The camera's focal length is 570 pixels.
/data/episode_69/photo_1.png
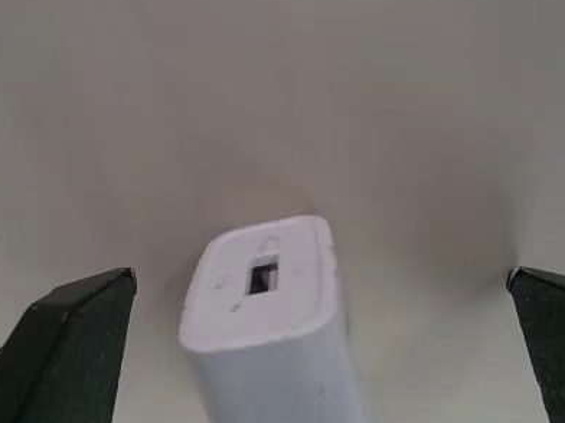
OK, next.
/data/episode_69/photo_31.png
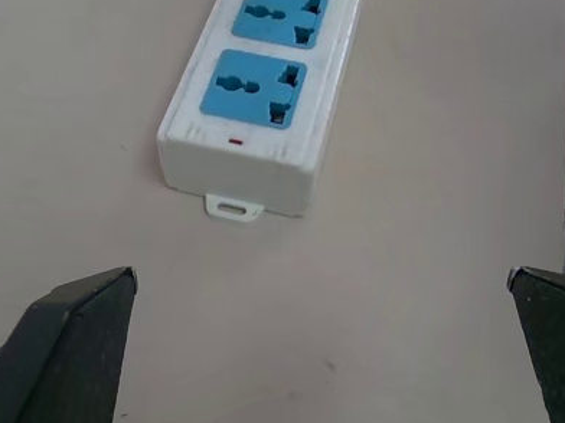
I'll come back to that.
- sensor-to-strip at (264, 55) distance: 20.9 centimeters
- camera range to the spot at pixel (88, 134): 22.4 centimeters
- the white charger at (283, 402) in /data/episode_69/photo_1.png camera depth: 8.0 centimeters
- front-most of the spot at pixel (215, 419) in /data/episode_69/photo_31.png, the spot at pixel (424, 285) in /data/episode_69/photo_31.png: the spot at pixel (215, 419) in /data/episode_69/photo_31.png
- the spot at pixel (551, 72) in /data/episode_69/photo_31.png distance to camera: 25.2 centimeters
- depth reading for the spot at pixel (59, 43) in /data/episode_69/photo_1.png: 8.8 centimeters
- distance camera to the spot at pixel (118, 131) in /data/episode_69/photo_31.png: 22.6 centimeters
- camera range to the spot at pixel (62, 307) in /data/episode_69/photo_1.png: 7.5 centimeters
